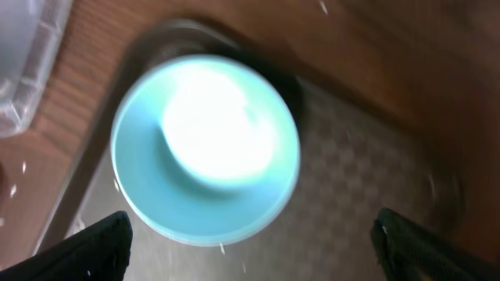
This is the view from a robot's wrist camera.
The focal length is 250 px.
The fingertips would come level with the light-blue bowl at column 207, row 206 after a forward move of 3.5 inches.
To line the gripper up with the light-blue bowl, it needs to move 1.3 inches left.
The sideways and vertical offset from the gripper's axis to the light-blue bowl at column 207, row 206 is 1.3 inches left and 2.4 inches down.
